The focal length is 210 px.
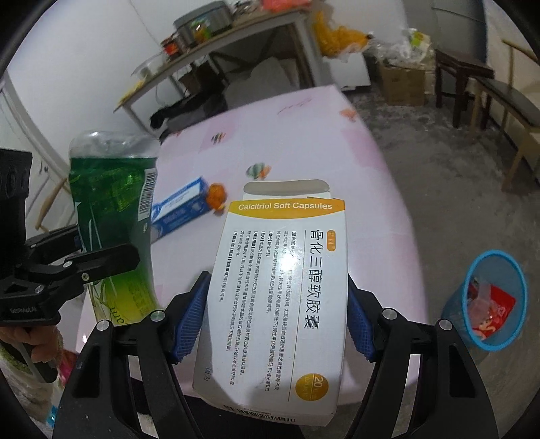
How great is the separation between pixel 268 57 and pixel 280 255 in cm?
186.9

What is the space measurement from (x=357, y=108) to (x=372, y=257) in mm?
1326

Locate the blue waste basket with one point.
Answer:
(486, 301)

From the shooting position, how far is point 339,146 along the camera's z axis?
27.2 cm

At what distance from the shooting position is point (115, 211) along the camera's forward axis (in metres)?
0.092

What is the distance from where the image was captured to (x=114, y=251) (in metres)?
0.087

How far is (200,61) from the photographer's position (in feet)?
4.614

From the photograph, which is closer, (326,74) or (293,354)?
(293,354)

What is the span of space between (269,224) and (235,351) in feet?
0.180

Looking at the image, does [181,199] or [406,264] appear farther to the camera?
[181,199]

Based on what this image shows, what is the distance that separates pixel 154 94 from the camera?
128.7cm

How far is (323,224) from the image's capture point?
0.086 metres

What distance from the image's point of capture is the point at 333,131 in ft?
0.974

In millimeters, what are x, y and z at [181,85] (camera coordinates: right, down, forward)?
(-845, -1250, 1410)

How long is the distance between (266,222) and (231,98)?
1338mm

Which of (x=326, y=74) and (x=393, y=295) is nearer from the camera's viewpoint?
(x=393, y=295)

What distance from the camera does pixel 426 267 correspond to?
52.7 centimetres

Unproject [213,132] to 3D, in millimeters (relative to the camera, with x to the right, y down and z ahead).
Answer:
(-156, -230, 465)
